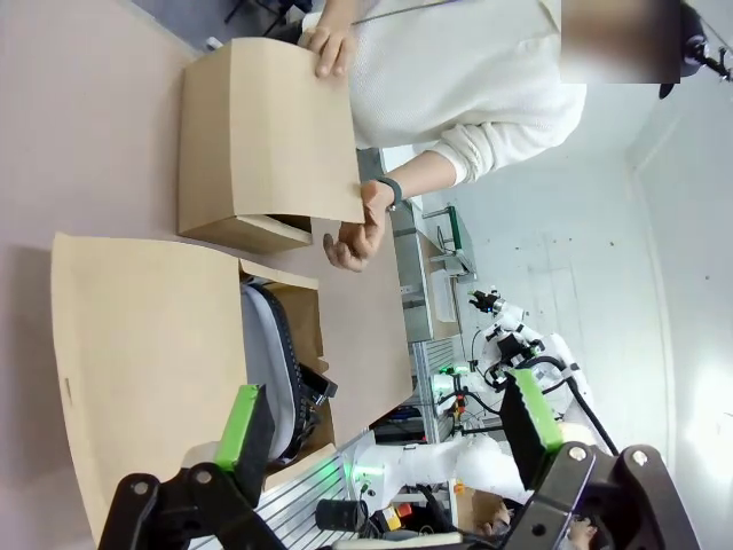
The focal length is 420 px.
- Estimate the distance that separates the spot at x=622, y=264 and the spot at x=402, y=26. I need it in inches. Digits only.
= 131.5
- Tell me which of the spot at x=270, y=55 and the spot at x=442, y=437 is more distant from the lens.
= spot at x=442, y=437
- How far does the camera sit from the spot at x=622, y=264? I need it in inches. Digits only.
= 125.2
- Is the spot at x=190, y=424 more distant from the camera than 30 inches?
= no
